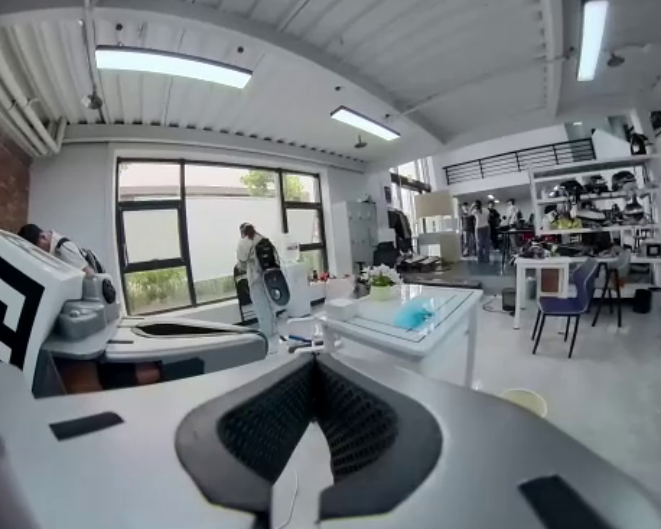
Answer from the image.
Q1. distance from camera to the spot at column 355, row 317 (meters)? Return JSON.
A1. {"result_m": 1.049}

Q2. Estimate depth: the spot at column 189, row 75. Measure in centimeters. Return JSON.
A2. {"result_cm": 116.5}

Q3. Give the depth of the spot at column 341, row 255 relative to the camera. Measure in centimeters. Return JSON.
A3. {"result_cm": 427.4}

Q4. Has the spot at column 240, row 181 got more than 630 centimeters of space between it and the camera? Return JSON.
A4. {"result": false}

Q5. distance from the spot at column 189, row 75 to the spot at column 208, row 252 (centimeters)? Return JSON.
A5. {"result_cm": 243.0}

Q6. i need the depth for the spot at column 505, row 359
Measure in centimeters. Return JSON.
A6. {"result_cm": 163.2}

